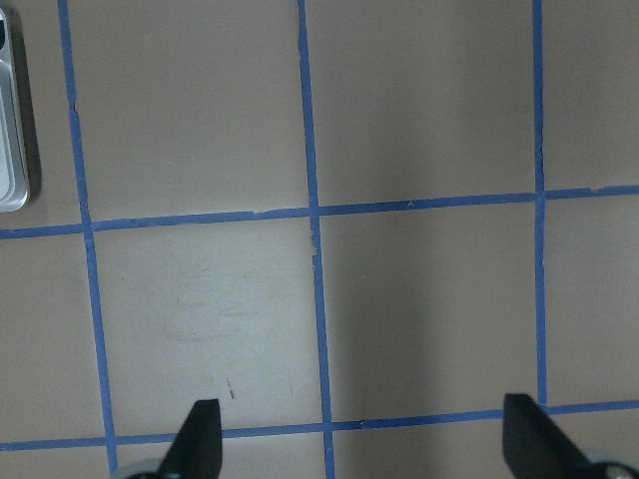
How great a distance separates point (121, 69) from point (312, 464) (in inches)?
18.59

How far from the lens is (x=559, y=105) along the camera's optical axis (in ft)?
1.591

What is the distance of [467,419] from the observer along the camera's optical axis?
51.8 centimetres

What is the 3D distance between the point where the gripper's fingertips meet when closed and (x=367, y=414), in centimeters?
38.2

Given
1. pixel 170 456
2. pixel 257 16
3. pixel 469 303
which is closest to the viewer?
pixel 170 456

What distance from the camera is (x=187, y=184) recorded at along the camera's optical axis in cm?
48.7

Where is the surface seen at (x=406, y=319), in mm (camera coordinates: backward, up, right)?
(-505, -86, 92)

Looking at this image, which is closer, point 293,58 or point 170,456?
point 170,456

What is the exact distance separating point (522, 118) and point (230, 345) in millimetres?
395

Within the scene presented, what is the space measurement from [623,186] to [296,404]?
1.399 ft

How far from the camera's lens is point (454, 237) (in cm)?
49.7

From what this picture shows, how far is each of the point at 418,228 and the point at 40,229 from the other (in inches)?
15.82

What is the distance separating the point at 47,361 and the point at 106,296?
0.324 ft

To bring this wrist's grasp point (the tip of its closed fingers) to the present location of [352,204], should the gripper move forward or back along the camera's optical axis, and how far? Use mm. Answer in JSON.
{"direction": "forward", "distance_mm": 332}

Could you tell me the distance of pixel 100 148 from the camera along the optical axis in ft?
1.583

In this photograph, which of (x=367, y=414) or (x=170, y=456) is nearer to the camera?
(x=170, y=456)

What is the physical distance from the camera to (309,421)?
1.691 ft

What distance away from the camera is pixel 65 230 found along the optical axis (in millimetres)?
490

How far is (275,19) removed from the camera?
47.2cm

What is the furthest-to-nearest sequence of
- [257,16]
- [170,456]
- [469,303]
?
[469,303], [257,16], [170,456]

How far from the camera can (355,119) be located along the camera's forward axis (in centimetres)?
48.3

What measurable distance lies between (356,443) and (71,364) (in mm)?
326

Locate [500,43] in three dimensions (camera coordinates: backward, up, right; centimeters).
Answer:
(-47.8, 20.5, 18.4)

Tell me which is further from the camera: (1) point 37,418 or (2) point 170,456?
(1) point 37,418

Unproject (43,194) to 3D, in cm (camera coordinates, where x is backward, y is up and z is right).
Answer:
(-48.6, 5.0, -29.3)

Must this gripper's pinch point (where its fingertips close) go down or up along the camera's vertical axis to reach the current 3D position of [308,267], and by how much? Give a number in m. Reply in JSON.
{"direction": "up", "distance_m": 0.029}

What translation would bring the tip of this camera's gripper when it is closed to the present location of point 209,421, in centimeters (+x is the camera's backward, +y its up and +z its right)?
(2.8, 0.6, -4.5)
